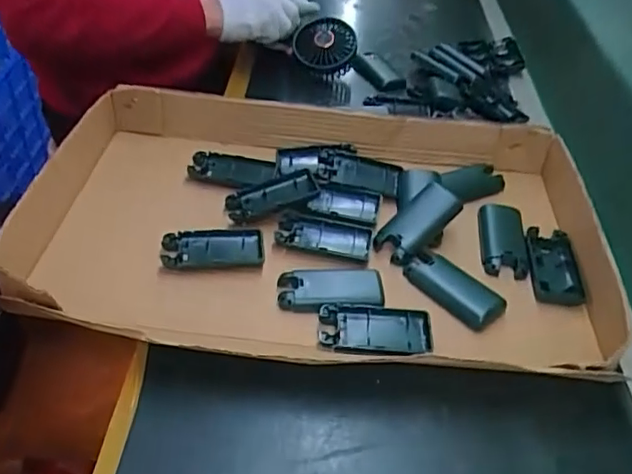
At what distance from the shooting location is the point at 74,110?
0.849 meters

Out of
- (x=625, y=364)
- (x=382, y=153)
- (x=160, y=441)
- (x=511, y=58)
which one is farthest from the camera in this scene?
(x=511, y=58)

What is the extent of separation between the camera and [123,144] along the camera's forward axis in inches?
25.27

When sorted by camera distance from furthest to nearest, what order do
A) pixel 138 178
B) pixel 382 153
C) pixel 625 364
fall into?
pixel 382 153 > pixel 138 178 > pixel 625 364

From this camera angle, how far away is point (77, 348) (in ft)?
1.974

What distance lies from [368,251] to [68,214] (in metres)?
0.290

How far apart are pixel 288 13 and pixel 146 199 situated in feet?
1.149

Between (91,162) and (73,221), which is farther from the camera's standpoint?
(91,162)

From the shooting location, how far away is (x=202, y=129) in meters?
0.647

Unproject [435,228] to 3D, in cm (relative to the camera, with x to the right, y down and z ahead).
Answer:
(11.5, -0.9, 54.8)

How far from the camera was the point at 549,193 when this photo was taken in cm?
60.5

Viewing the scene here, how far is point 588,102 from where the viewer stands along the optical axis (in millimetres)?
1441

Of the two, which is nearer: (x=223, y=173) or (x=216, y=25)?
(x=223, y=173)

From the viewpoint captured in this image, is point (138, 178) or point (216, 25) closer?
point (138, 178)

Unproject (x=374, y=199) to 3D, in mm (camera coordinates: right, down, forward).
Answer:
(62, -40, 599)

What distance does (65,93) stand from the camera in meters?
0.827

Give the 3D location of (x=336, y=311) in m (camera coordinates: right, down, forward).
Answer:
(0.018, 0.064, 0.489)

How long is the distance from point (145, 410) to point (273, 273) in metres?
0.165

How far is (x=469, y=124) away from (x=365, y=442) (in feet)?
1.268

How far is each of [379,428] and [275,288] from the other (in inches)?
6.04

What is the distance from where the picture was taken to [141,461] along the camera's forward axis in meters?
0.395

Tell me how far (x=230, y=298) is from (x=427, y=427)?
0.640 ft

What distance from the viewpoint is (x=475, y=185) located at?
2.093ft
